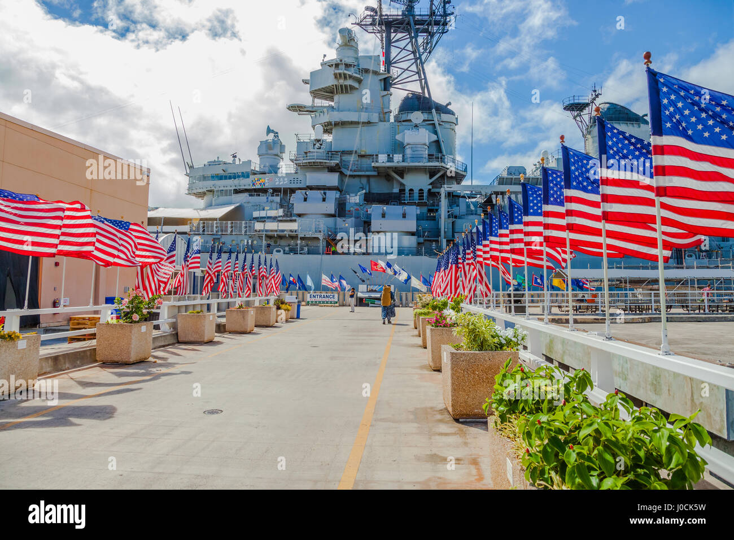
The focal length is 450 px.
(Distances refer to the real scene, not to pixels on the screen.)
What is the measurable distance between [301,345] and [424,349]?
12.2 ft

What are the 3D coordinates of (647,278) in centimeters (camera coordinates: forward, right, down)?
(3206, 2023, 63)

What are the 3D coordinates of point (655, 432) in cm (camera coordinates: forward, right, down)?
(208, 135, 76)

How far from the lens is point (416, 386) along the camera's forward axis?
806 centimetres

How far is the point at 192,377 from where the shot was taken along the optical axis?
8.67m

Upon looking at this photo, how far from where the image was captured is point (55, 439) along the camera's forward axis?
4.88m

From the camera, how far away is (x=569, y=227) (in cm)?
748

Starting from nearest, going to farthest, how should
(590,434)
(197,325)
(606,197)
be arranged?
(590,434) < (606,197) < (197,325)

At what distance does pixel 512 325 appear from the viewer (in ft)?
52.0

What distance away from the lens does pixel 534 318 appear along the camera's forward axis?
53.6 ft

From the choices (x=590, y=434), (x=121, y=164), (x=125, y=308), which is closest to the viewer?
(x=590, y=434)

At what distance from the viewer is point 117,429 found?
17.3 feet

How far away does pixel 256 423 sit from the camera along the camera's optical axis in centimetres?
562

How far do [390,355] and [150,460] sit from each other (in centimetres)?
814

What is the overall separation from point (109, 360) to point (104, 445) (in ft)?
19.8

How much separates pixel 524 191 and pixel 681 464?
9.37 metres

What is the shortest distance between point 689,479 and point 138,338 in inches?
415

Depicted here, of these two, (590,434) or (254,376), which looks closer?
(590,434)

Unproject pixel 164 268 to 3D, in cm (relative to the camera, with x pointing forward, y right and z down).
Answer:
(2009, -914, -9)

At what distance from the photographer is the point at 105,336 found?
994 centimetres

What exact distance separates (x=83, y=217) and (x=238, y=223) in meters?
39.8

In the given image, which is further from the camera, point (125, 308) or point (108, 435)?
point (125, 308)

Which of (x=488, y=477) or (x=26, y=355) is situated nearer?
(x=488, y=477)
